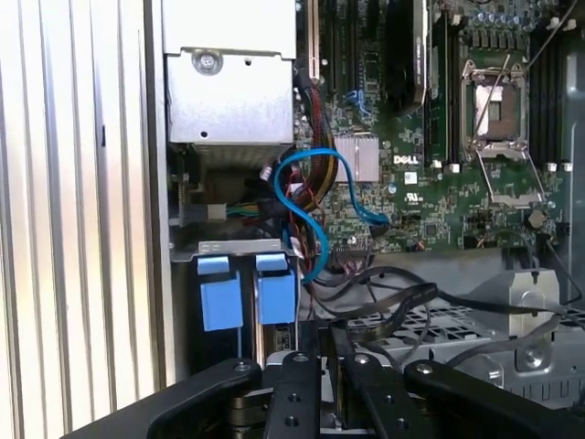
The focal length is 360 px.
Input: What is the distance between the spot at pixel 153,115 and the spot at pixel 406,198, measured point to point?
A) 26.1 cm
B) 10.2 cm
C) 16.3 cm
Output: A)
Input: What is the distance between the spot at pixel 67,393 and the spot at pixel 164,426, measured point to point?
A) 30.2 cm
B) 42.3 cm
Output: A)
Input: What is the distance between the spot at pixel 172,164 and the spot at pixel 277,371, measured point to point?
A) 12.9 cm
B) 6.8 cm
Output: A)
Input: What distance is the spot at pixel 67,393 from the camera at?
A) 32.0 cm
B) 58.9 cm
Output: A)
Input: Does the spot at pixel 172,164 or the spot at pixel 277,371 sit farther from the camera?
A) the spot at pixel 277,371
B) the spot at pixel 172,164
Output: B)
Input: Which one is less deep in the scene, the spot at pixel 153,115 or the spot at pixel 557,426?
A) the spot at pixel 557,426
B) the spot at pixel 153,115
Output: A)
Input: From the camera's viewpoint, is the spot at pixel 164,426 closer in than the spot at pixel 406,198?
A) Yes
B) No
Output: A)
